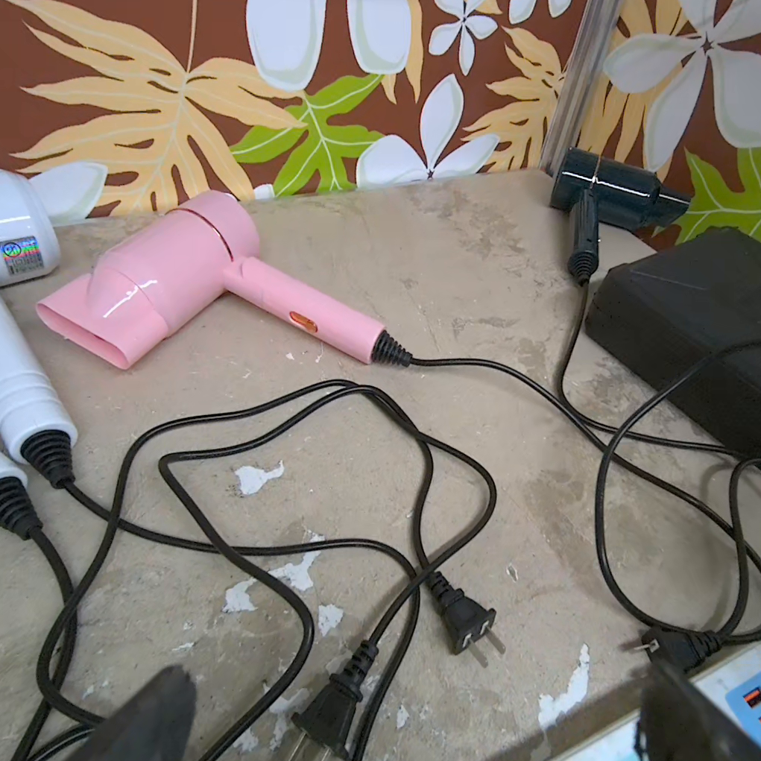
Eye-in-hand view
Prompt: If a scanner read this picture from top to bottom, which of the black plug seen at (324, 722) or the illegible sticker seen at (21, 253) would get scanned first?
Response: The illegible sticker

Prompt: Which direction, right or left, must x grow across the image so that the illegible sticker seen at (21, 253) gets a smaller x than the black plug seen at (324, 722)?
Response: Right

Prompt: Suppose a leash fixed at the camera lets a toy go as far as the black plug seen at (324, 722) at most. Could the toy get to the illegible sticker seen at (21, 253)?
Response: No

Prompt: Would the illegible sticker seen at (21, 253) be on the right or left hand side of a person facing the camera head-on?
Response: Right

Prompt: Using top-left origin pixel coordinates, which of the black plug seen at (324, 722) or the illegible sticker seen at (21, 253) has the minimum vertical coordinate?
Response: The illegible sticker

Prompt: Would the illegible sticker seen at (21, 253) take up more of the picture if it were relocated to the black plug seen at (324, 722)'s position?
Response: Yes

